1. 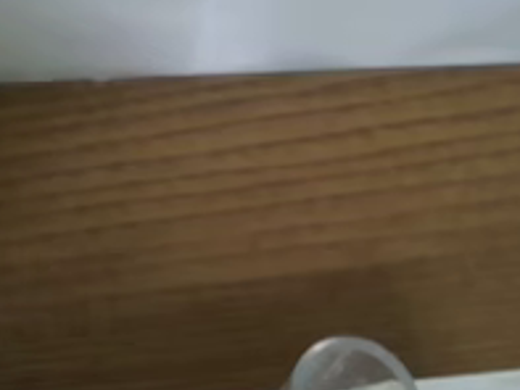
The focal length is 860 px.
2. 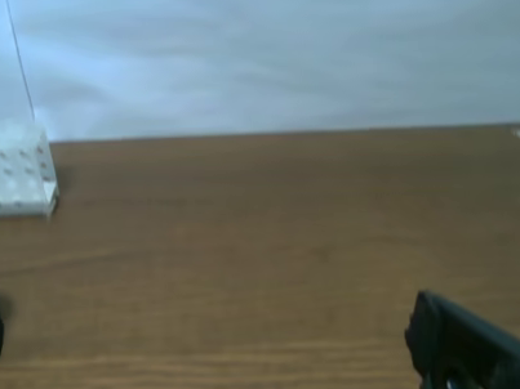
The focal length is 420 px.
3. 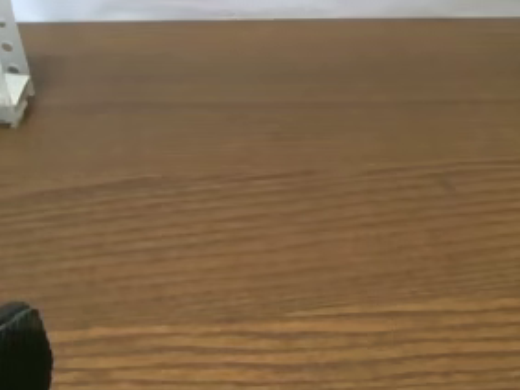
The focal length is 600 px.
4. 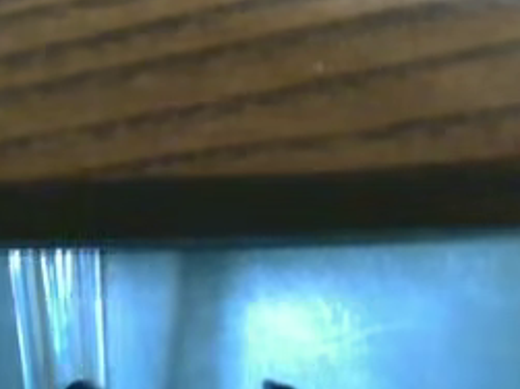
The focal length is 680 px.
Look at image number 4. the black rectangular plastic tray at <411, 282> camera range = 13.6 cm
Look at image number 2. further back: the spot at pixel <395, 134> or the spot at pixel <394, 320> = the spot at pixel <395, 134>
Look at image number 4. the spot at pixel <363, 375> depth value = 14.3 cm
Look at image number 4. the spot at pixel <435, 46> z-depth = 12.2 cm
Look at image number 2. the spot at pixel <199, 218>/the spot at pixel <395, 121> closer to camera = the spot at pixel <199, 218>
